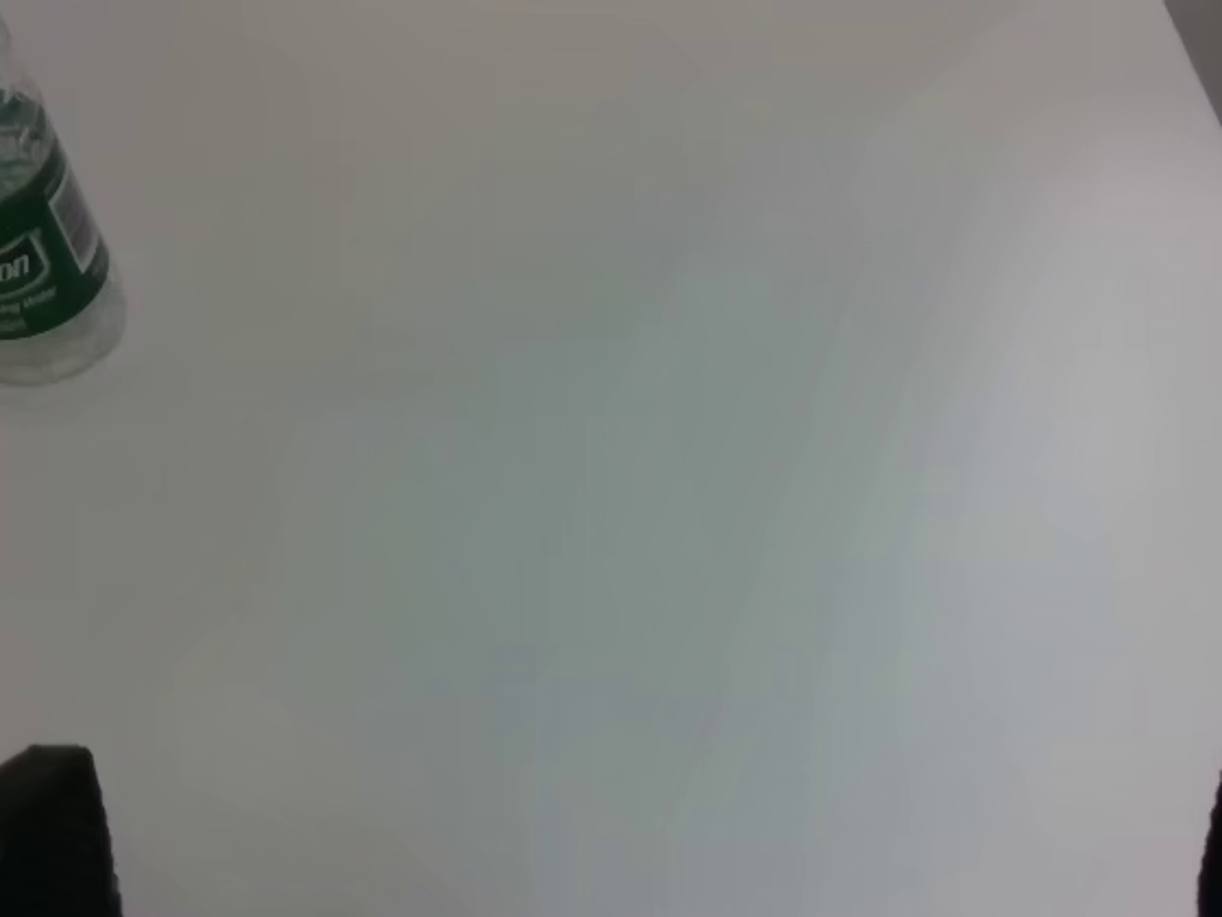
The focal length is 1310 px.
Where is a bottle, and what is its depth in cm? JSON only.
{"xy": [7, 238], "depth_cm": 34.3}
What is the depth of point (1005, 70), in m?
0.53
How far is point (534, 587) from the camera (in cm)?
37.9
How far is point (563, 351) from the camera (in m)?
0.43
